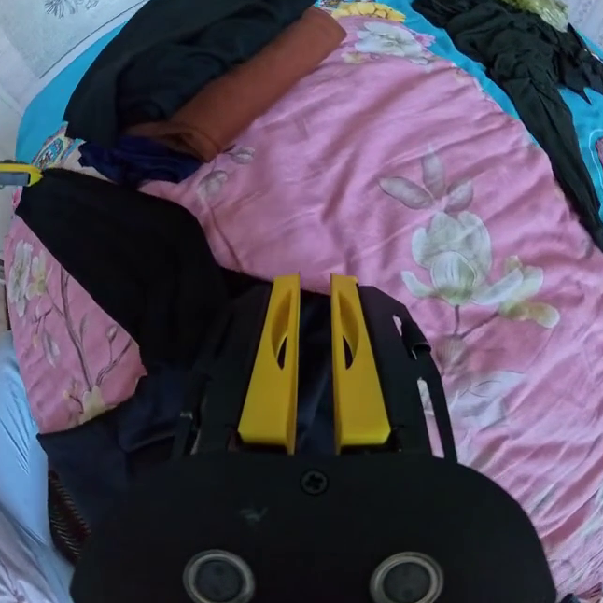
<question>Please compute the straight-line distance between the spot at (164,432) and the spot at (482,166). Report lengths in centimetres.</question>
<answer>41.9 cm</answer>
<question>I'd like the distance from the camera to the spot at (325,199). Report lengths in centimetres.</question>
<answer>23.5 cm</answer>
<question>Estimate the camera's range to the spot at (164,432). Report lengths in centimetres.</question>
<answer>20.6 cm</answer>
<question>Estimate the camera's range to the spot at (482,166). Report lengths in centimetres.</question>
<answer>22.2 cm</answer>
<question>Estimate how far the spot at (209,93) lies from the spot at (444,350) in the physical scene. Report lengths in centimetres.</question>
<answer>33.2 cm</answer>
